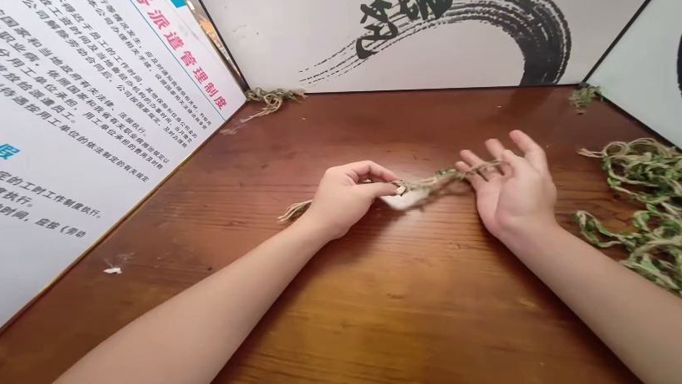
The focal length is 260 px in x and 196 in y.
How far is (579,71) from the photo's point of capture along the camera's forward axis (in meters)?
0.451

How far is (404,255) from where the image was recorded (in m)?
0.300

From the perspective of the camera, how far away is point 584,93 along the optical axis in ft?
1.451

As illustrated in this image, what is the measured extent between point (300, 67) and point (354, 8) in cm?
17.2

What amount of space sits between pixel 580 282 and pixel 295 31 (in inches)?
23.33

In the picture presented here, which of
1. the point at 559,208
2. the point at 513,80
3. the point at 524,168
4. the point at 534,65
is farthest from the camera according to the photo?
the point at 513,80

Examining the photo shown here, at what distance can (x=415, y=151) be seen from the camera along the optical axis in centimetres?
40.5

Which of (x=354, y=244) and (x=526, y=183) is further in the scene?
(x=354, y=244)

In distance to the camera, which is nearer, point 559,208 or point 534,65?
point 559,208

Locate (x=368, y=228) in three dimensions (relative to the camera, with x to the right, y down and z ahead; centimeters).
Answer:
(3.4, 5.8, 33.8)

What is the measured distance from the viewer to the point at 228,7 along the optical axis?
0.394m

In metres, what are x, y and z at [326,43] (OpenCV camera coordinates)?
(-0.028, -0.367, 0.442)

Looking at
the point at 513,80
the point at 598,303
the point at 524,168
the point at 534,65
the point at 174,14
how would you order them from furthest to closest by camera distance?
the point at 513,80
the point at 534,65
the point at 174,14
the point at 524,168
the point at 598,303

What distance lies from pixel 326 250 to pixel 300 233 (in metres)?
0.069

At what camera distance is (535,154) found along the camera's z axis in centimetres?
28.8

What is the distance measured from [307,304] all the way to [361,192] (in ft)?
0.509

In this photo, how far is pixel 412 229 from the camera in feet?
1.066

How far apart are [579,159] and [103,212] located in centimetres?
65.3

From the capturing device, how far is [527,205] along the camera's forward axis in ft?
0.805

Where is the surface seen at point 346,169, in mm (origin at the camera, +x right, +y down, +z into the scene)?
(6, -35, 295)

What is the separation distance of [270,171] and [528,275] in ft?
1.187

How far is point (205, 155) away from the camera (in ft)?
1.500

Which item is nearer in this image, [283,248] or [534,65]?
[283,248]
